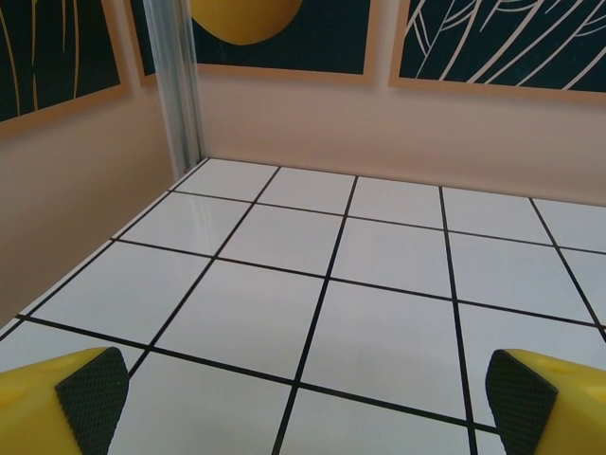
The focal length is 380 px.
From the viewpoint of this photo, the surface at (377, 100) is 45 cm away.
The distance separating the surface at (252, 91) and the surface at (424, 179) is roughly 25 cm.
Looking through the camera, the surface at (505, 239) is about 36 cm away.
Between the surface at (424, 179) and the surface at (538, 43), the greater distance from the camera belongs to the surface at (424, 179).
The z-distance from the camera to the surface at (233, 32) is 45 cm.
Comparing the surface at (252, 91) and the surface at (601, 216), the smaller distance from the camera belongs to the surface at (601, 216).
Taking depth into account, the surface at (505, 239) and the surface at (377, 100) are 22 cm apart.
